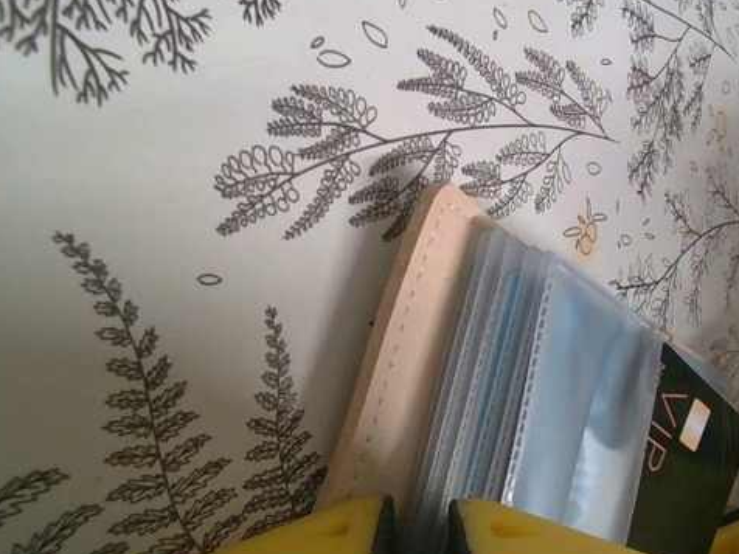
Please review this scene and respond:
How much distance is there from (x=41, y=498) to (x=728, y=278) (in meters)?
0.21

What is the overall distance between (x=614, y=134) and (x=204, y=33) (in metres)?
0.11

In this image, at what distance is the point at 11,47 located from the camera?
68 millimetres

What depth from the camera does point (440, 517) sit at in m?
0.09

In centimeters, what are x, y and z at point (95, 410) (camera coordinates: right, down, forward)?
(-3.2, 1.6, 7.3)

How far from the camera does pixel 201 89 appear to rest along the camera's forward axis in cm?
8.1

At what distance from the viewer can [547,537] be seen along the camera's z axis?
0.237ft

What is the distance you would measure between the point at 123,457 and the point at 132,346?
1.4 centimetres

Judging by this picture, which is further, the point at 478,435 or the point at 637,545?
the point at 637,545

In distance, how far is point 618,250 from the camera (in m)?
0.15

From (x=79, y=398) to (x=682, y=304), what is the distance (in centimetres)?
16.9

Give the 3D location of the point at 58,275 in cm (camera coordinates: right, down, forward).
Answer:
(-3.5, 0.0, 7.0)

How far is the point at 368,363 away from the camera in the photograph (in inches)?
3.84

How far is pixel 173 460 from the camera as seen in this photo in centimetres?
7.9

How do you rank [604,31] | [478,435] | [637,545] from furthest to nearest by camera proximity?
[604,31] → [637,545] → [478,435]

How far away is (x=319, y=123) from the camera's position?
9.3 cm

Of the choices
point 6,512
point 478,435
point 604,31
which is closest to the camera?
point 6,512

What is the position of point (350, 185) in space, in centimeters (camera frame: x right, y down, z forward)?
(-0.3, -1.4, 9.7)

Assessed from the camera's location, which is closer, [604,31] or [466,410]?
[466,410]

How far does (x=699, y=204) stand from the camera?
187 millimetres

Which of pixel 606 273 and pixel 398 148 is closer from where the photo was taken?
pixel 398 148

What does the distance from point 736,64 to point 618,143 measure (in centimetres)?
9.4

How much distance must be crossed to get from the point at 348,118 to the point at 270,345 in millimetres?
38
